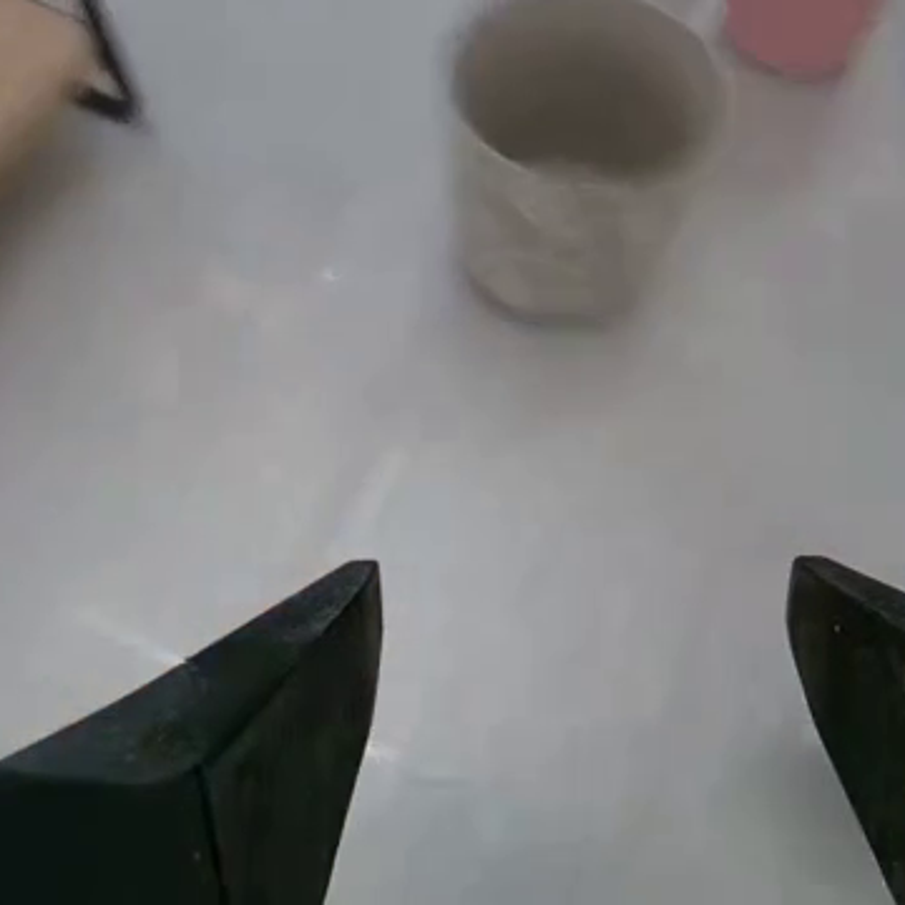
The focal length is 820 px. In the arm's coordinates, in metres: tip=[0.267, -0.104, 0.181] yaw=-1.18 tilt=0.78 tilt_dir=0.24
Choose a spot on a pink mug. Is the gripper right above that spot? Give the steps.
Pink mug: pixel (798, 36)
Going straight down, the gripper lands at: (460, 736)
Gap right in the image ≈ 0.157 m
Gap up in the image ≈ 0.328 m
Image right, in the arm's axes = (cos(yaw), sin(yaw)) = (cos(-1.18), sin(-1.18)) = (0.381, -0.925)
Image up, in the arm's axes = (-sin(yaw), cos(yaw)) = (0.925, 0.381)
Move = gap right × image right + gap up × image up = 0.157 × (0.381, -0.925) + 0.328 × (0.925, 0.381) = (0.363, -0.020) m
New position = tip + move = (0.267, -0.104) + (0.363, -0.020) = (0.630, -0.124) m
Distance to move = √(0.363² + (-0.020)²) = 0.364 m
Lined up (within 0.02 m)? 0.364 ≥ 0.02, so no
